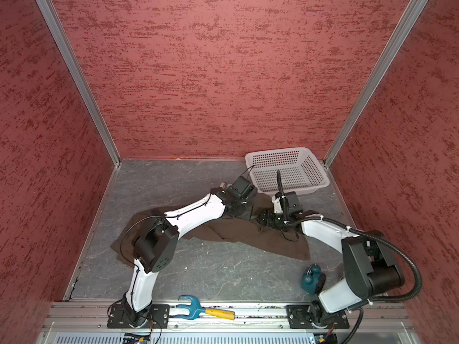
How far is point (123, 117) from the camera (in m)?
1.062
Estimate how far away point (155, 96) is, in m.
0.969
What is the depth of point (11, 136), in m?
0.611
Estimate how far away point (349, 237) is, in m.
0.492
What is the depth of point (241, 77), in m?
0.902
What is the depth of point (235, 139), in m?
1.153
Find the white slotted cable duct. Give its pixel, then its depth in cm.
(234, 340), 71.5 cm
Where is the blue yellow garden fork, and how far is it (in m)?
(195, 305), 0.765 m
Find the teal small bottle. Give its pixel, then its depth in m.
(309, 280), 0.759 m
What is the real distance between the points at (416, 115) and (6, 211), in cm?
128.5
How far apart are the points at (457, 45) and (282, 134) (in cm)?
62.8
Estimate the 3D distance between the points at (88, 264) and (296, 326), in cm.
79.6
